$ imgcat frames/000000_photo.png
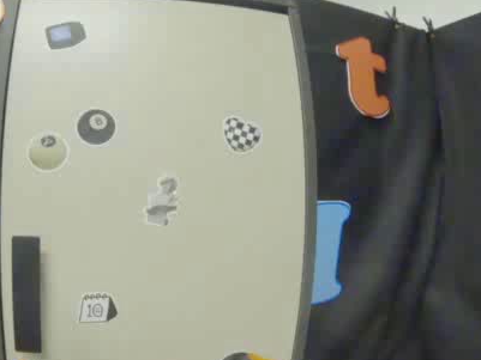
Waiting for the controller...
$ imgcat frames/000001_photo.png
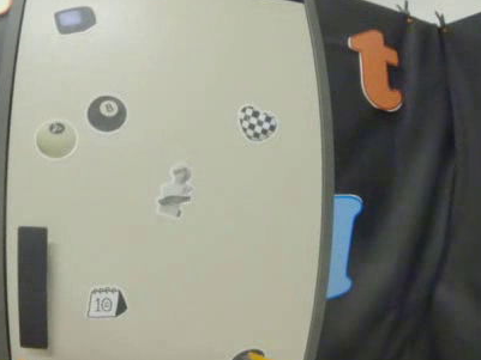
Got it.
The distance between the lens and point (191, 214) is 40 centimeters.
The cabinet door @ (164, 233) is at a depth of 39 centimeters.
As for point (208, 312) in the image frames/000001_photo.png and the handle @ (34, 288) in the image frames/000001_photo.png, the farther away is point (208, 312) in the image frames/000001_photo.png.
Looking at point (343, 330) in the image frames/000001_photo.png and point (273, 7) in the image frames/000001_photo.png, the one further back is point (343, 330) in the image frames/000001_photo.png.
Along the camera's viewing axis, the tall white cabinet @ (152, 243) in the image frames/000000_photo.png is 40 centimeters out.
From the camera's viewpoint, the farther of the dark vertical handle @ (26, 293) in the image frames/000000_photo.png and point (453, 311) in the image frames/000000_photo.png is point (453, 311) in the image frames/000000_photo.png.
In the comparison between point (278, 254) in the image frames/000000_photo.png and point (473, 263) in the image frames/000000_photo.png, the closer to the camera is point (278, 254) in the image frames/000000_photo.png.
